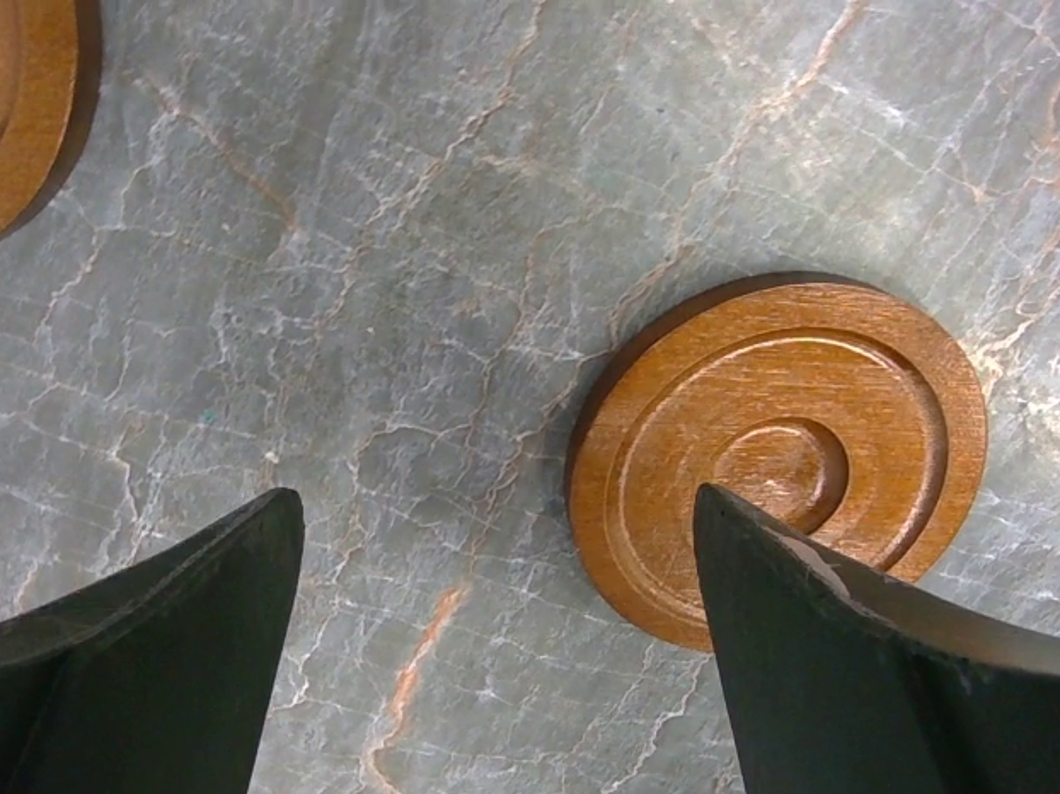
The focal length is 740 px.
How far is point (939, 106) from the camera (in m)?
0.16
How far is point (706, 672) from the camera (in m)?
0.23
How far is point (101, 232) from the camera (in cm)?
16.3
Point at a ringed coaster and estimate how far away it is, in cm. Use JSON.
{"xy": [791, 392], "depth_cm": 18.0}
